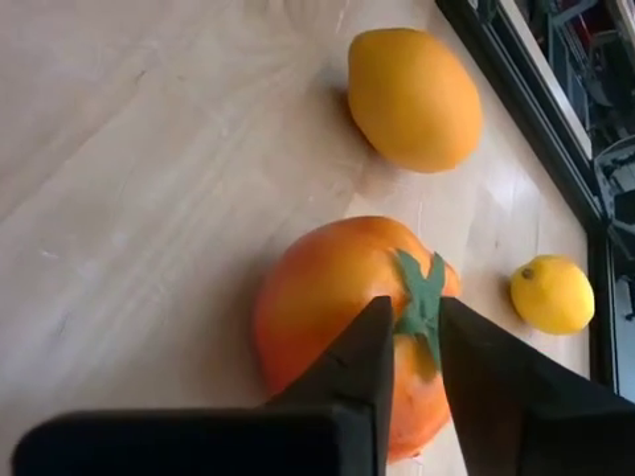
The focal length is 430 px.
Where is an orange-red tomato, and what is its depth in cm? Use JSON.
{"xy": [336, 270], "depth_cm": 12.0}
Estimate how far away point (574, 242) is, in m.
0.45
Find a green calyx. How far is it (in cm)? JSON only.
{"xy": [418, 319], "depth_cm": 12.0}
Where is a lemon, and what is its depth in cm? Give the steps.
Location: (550, 290)
Endpoints: (511, 294), (593, 294)
Apparent size = 593 − 511 = 82 px
Actual size ≈ 5.6 cm
Distance from the camera = focal length × actual size ÷ apparent size = 430 × 5.6 ÷ 82 = 29.4 cm
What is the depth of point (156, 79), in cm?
14.9
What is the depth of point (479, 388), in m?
0.07
